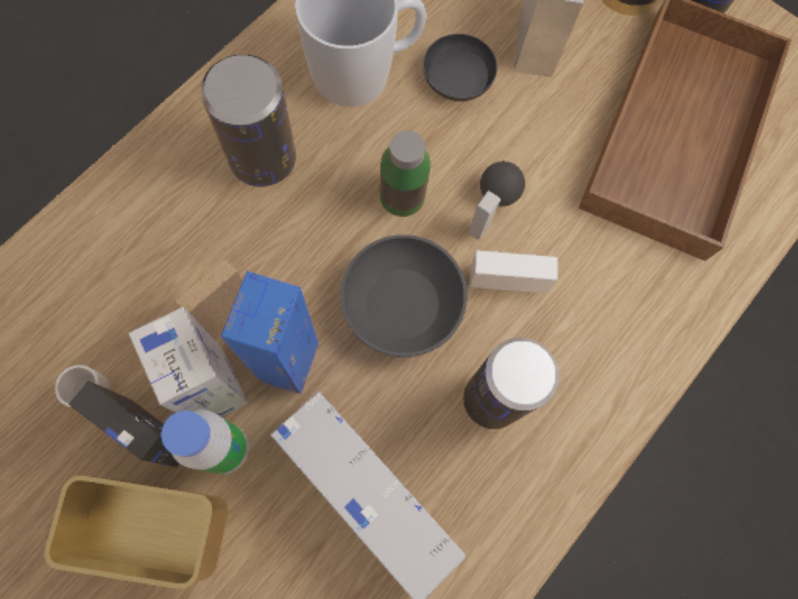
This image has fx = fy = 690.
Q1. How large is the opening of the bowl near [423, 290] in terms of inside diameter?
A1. 4.2 in

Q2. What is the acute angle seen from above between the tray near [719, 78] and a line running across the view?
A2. 66 deg

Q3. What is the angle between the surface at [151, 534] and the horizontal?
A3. 0 deg

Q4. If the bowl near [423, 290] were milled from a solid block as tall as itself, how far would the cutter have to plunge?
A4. 1.2 in

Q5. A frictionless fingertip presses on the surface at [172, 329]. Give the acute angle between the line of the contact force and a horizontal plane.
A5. 90 deg

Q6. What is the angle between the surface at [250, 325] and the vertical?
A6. 90 deg

